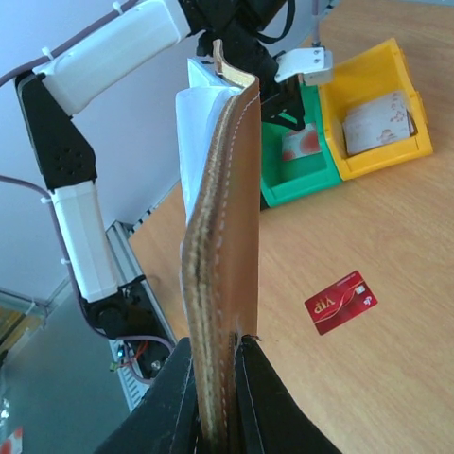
Along the camera axes (x forward, y right, z down), how far is the red card from the camera in each direction? Give signed values in millimeters.
(485, 175, 96)

